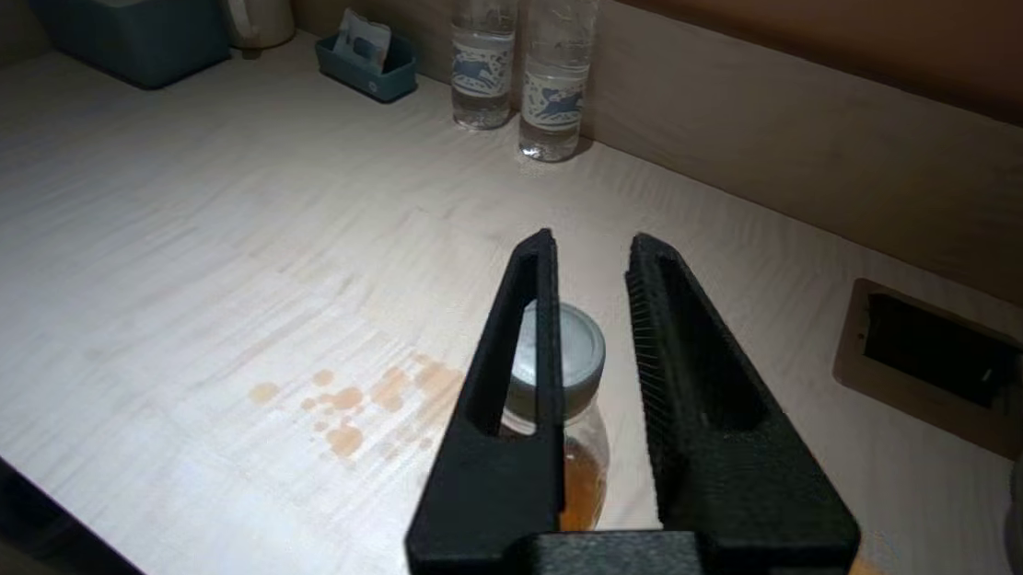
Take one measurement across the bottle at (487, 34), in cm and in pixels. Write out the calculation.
Physical span ~ 6.0 cm
Edge pixels: (453, 32), (513, 36)
Span in the image = sqrt((513 - 453)**2 + (36 - 32)**2) = 60 px
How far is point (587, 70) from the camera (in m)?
0.560
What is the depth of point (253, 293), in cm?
45.9
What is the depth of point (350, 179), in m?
0.566
